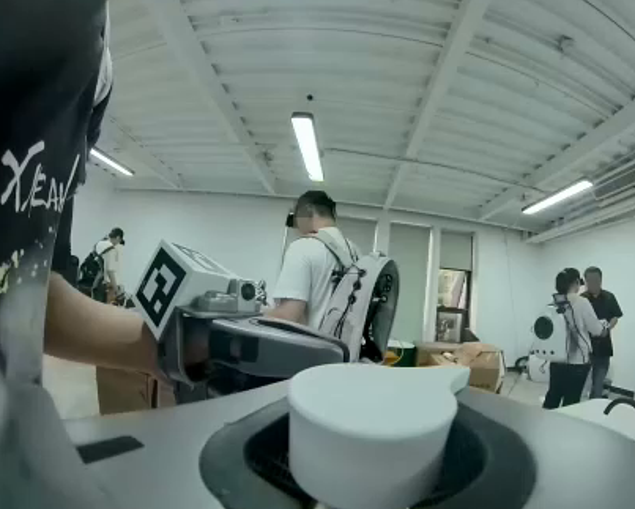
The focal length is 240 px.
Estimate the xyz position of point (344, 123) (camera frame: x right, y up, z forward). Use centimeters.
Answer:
(26.5, 153.8, 259.6)

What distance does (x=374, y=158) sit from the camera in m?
3.203

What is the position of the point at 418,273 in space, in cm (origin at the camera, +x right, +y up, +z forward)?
(191.7, -36.3, 425.0)

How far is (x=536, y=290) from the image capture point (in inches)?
143.30

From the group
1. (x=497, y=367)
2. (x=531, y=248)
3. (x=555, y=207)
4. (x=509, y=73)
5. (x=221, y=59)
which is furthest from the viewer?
(x=531, y=248)

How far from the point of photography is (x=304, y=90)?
2183 millimetres

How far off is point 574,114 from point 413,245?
11.092 feet

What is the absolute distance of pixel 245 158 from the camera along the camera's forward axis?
341.9cm

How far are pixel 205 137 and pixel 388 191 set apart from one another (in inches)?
117.71

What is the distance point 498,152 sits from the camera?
2.292 metres

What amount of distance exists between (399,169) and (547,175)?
6.724 feet

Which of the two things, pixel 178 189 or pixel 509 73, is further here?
pixel 178 189

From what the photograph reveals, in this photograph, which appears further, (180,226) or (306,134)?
(180,226)

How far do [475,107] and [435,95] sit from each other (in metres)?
0.540

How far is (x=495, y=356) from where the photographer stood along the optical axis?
244.7cm

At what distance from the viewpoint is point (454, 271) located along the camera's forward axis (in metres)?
4.154

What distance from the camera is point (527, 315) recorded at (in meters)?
3.593

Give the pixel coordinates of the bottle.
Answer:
(369, 453)
